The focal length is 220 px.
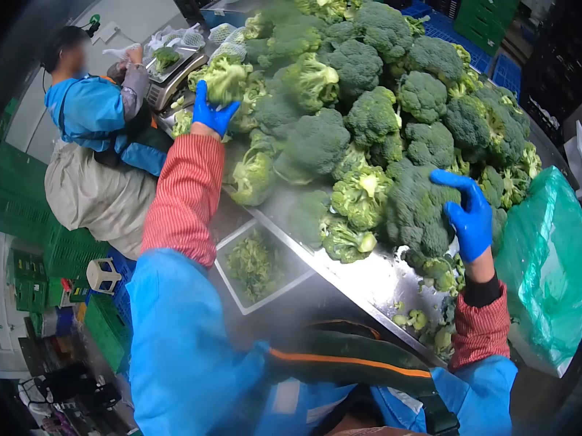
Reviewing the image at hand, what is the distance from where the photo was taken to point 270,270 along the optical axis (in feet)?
3.93

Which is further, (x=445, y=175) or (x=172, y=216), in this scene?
(x=172, y=216)

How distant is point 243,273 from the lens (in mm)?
1189

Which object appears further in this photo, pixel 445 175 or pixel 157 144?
pixel 157 144

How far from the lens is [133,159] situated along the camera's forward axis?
0.78 m

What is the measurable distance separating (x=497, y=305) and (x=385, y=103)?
0.41 metres

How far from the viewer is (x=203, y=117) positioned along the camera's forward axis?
13.62 inches

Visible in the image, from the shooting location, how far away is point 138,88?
54.6 centimetres

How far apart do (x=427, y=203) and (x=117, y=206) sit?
4.077ft

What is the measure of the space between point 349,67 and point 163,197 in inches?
16.76

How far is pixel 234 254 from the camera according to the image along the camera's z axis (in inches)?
50.38

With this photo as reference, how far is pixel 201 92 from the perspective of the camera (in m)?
0.34

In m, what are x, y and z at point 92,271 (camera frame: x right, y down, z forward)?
(-1.449, 0.391, 1.103)

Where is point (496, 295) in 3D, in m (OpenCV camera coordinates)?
(0.310, 0.119, 0.213)

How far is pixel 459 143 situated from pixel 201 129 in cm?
56.8

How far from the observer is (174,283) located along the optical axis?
231 mm

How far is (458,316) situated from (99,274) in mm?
1877

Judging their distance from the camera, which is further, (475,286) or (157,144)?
(157,144)

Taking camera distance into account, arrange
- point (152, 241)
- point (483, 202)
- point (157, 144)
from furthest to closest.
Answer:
1. point (157, 144)
2. point (152, 241)
3. point (483, 202)

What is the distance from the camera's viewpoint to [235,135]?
663 millimetres

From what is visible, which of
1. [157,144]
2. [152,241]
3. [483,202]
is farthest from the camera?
[157,144]

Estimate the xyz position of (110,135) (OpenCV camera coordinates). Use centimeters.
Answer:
(-68.8, -31.3, 60.0)

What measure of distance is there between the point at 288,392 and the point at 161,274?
7.70 inches
